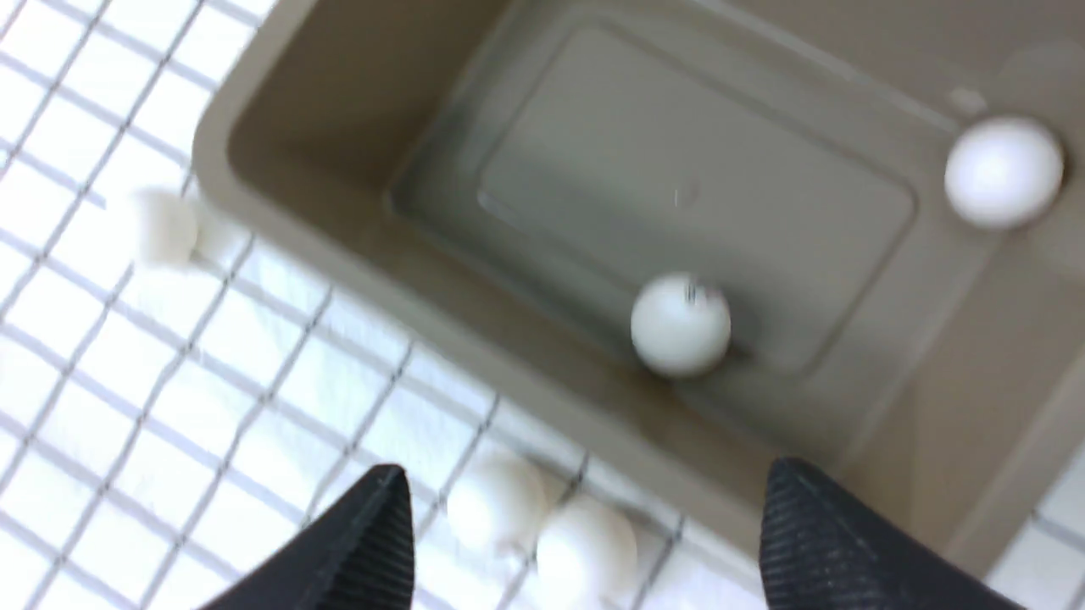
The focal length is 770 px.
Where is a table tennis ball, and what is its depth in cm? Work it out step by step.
Position in the image: (680, 323)
Edge pixels: (680, 273), (680, 376)
Size in the image = 376 - 273 = 103 px
Actual size ~ 4.2 cm
Depth = focal length * actual size / size in the image = 770 * 4.2 / 103 = 31.4 cm
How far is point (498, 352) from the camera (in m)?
0.260
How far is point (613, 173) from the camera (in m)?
0.348
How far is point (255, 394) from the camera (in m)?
0.367
